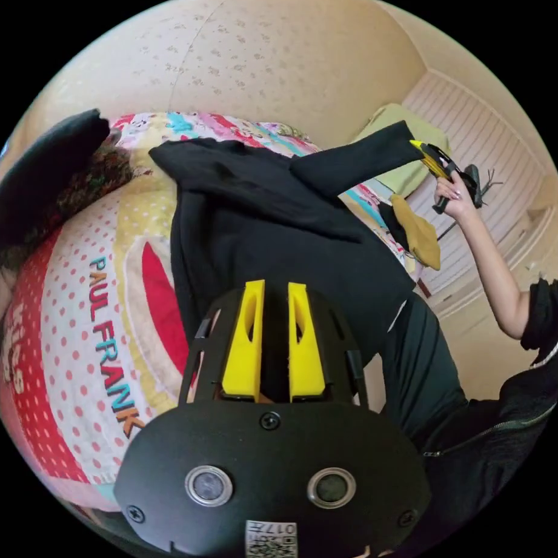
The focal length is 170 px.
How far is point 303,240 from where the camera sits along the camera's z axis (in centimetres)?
28.7

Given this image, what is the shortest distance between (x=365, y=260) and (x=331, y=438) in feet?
1.136

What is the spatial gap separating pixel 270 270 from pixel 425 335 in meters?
0.464

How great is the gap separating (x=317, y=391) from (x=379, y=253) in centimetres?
39.4

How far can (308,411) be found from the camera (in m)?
0.046

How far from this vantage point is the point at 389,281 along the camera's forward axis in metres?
0.319

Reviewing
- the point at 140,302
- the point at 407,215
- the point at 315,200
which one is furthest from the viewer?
the point at 407,215

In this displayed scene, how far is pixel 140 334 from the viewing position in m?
0.119

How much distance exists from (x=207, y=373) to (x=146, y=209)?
26.3cm

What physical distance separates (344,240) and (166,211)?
33.3cm

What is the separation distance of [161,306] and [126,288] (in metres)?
0.046

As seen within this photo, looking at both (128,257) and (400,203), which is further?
(400,203)

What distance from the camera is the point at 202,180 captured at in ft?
0.773

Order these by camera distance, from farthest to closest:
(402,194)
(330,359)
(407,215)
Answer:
(402,194)
(407,215)
(330,359)

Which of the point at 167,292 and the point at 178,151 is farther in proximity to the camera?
the point at 178,151

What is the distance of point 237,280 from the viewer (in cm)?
19.5

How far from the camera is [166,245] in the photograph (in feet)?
0.601

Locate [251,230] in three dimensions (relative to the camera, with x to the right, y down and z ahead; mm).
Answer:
(-42, -73, 252)

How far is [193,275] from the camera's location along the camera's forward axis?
0.169 metres

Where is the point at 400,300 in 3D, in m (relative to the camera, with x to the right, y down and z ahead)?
(0.252, 0.041, 0.303)

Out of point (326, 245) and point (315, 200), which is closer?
point (326, 245)

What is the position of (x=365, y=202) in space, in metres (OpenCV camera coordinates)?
(0.427, -0.382, 0.745)

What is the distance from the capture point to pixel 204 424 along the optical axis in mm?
40
